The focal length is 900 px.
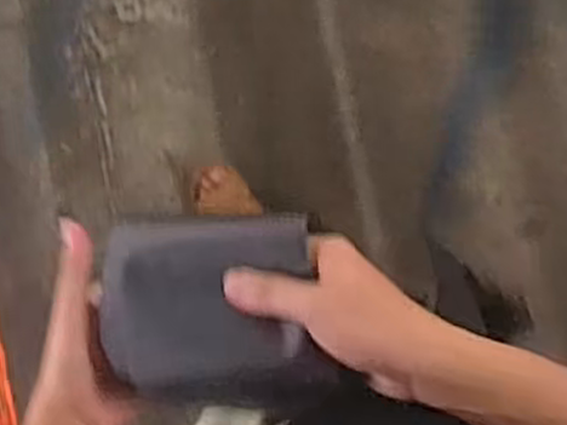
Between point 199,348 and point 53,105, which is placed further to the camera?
point 53,105

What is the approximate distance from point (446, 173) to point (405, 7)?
0.290m

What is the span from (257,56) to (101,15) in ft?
0.936

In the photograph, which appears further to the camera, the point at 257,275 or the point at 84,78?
the point at 84,78

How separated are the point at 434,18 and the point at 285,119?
0.291 m

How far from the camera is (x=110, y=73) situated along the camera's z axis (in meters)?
1.547

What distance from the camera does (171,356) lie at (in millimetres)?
550

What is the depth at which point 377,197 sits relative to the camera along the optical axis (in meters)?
1.506

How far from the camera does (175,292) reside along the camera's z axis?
0.551m

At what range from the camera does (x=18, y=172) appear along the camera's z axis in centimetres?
152.2

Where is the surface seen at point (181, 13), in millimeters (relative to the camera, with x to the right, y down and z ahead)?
(-176, -340, 1546)

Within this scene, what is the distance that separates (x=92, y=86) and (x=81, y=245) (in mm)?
1010

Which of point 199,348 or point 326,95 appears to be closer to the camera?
point 199,348

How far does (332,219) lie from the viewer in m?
1.509

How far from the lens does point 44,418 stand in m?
0.578

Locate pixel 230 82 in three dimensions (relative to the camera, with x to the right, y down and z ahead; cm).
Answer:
(-9.0, -22.0, 153.8)

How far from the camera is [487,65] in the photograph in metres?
1.498

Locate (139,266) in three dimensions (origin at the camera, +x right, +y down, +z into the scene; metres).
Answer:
(-0.090, 0.034, 0.559)

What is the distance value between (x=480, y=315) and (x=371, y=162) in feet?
2.218

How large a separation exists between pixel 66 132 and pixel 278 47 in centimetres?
38.8

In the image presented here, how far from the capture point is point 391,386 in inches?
20.33
